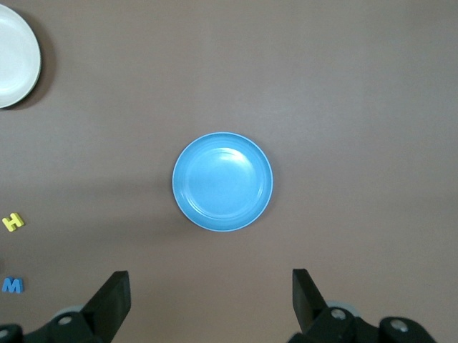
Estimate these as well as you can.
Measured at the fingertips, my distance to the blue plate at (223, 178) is 0.399 metres.
